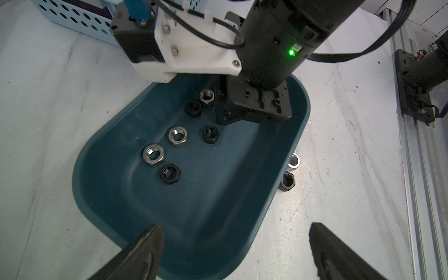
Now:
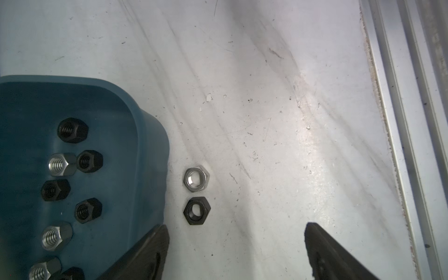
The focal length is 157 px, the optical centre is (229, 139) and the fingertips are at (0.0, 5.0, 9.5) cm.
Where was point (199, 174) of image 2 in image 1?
[292, 160]
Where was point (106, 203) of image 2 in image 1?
[220, 139]
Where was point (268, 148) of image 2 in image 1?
[337, 171]
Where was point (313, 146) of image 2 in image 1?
[363, 187]
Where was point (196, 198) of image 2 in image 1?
[288, 173]
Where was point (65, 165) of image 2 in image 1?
[212, 99]
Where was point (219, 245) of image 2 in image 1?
[287, 215]
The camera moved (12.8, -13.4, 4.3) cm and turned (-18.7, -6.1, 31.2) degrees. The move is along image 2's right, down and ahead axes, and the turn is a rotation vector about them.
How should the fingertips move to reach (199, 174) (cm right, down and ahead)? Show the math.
Match in image 1: (292, 160)
Lens distortion: small
Corrected for the turn = (292, 160) rotated by (18.7, 6.1, -31.2) degrees = (303, 66)
Shift in y = 66 - 174 = -108 px
Pixels from centre = 66 - 139 = -73 px
Depth = (focal length × move down - pixels from centre × move ahead) / shift = (157 × (-13.4) - (-73) × 4.3) / (-108) = (-2103.8 - (-313.9)) / (-108) = -1789.9 / (-108) = 16.6 cm
Right of the camera ≈ -3.1 cm
Down from the camera ≈ 3.5 cm
From the fingertips = (right, down, depth) - fingertips = (-3.1, 3.5, 16.6) - (0.0, 5.0, 9.5) = (-3.1, -1.5, 7.1) cm
If I closed now, would that point be between the fingertips? no
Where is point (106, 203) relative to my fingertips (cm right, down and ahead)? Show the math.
Match in image 1: (220, 139)
Lens distortion: small
Corrected for the turn = (220, 139) rotated by (18.7, 6.1, -31.2) degrees = (223, 89)
Shift in x = 223 - 106 = 117 px
Pixels from centre = 223 - 229 = -6 px
Depth = (focal length × move right - pixels from centre × move ahead) / shift = (157 × 12.8 - (-6) × 4.3) / 117 = (2009.6 - (-25.8)) / 117 = 2035.4 / 117 = 17.4 cm
Right of the camera ≈ -13.7 cm
Down from the camera ≈ 6.6 cm
From the fingertips = (right, down, depth) - fingertips = (-13.7, 6.6, 17.4) - (0.0, 5.0, 9.5) = (-13.7, 1.6, 7.9) cm
If I closed now, would that point be between the fingertips? no
